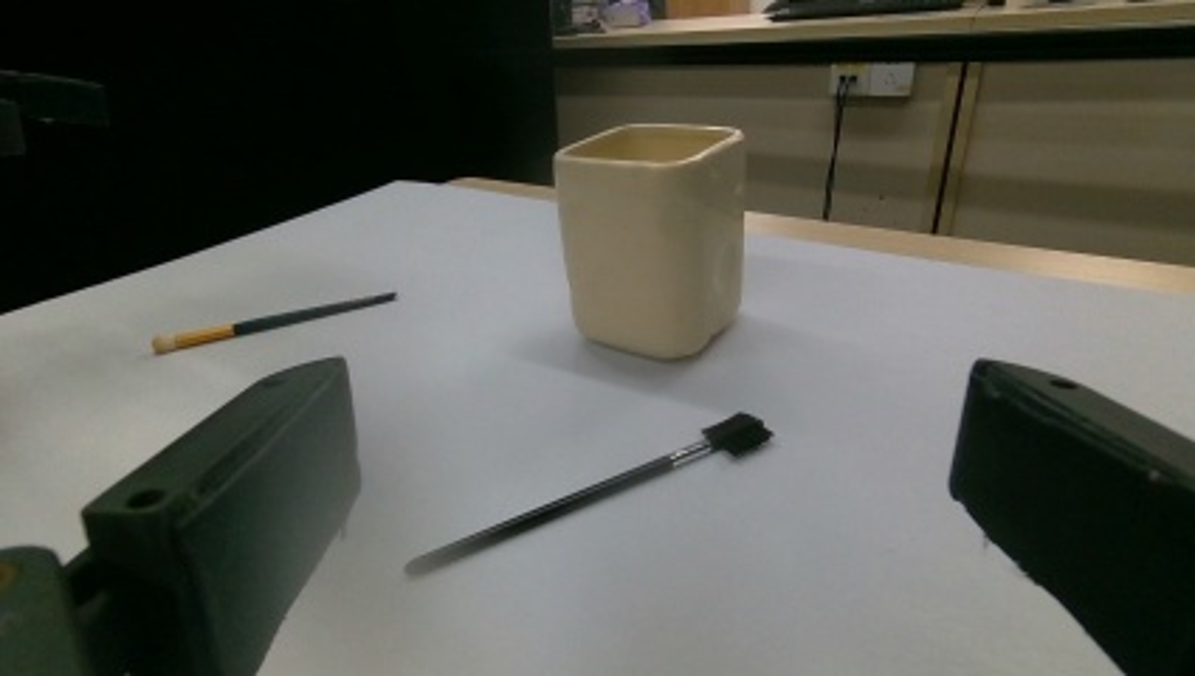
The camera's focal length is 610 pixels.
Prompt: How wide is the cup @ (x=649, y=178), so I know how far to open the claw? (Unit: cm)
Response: 9.6 centimeters.

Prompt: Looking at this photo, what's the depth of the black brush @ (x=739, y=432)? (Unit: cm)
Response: 27.7 centimeters.

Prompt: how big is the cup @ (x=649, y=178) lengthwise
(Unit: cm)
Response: 13.6 centimeters.

